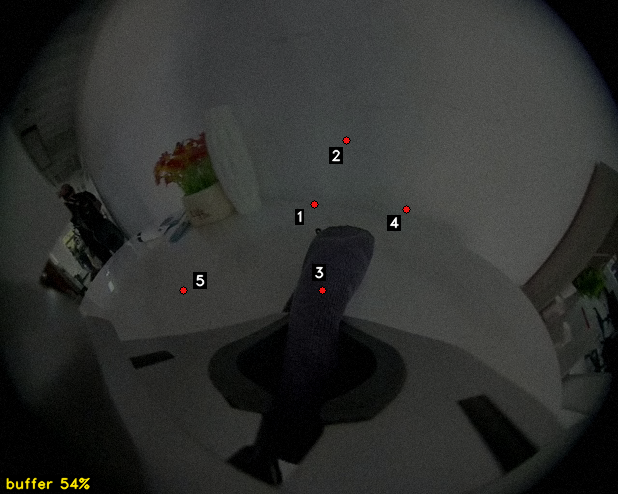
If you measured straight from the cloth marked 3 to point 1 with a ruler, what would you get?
The distance is about 238 millimetres.
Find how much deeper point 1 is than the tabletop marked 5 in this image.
122 millimetres farther.
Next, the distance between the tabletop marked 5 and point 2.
I get 345 millimetres.
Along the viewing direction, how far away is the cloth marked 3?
69 millimetres, roughly.
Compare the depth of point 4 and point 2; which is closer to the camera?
The closer one is point 2.
